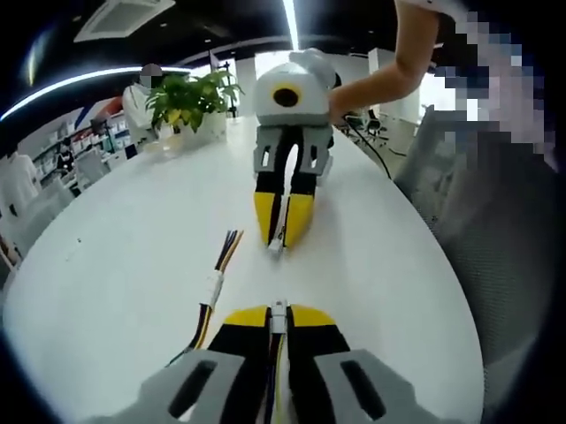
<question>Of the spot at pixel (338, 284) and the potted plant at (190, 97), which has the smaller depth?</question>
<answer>the spot at pixel (338, 284)</answer>
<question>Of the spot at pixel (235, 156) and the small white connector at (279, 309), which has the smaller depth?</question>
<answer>the small white connector at (279, 309)</answer>
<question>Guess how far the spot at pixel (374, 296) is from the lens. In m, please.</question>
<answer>approx. 0.128 m</answer>
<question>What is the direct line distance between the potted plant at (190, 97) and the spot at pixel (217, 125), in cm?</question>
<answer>approx. 15.6 cm</answer>
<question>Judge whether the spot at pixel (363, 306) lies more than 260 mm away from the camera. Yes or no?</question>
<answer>no</answer>
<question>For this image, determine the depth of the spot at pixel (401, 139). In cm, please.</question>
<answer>approx. 279.7 cm</answer>
